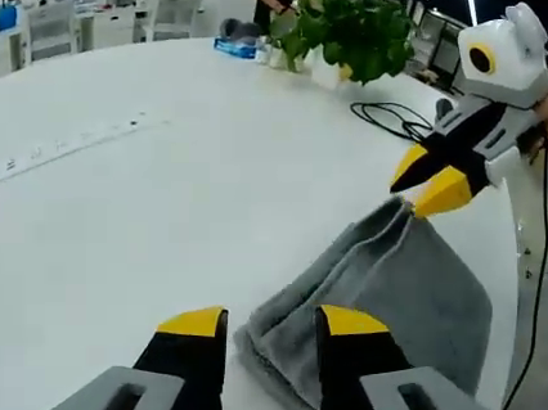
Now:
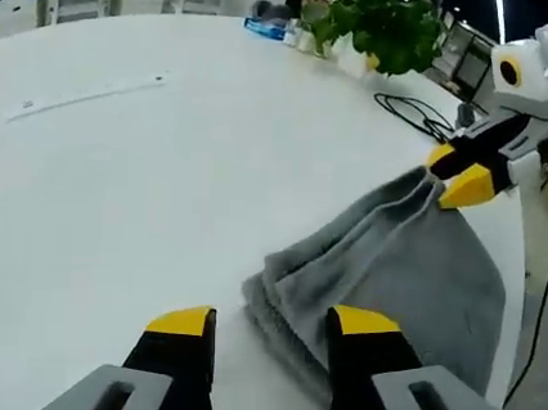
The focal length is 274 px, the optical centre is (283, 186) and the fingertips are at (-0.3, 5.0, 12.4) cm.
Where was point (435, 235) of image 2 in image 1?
[415, 264]
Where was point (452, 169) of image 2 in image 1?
[425, 172]
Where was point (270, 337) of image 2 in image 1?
[262, 379]
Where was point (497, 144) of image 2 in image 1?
[472, 141]
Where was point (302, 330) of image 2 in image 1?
[291, 376]
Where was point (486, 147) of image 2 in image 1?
[461, 145]
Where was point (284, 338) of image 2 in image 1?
[275, 381]
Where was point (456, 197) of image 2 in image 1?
[431, 205]
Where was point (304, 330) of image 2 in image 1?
[292, 376]
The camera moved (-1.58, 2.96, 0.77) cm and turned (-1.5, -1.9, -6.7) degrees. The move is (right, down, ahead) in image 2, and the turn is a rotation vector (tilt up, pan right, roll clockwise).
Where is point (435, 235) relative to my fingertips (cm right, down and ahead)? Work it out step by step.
Match in image 1: (415, 264)
Lens distortion: too large to triangulate
Depth by eye ≈ 19.0 cm
Right of the camera ≈ 12.0 cm
Down from the camera ≈ 3.9 cm
From the fingertips = (right, down, depth) - fingertips = (12.0, 3.9, 19.0) - (-0.3, 5.0, 12.4) = (12.3, -1.1, 6.6) cm
Between the fingers? no
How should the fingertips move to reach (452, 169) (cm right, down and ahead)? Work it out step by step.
Match in image 1: (425, 172)
Lens distortion: too large to triangulate
Depth by eye ≈ 22.5 cm
Right of the camera ≈ 16.1 cm
Down from the camera ≈ -1.7 cm
From the fingertips = (right, down, depth) - fingertips = (16.1, -1.7, 22.5) - (-0.3, 5.0, 12.4) = (16.4, -6.7, 10.1) cm
Between the fingers? no
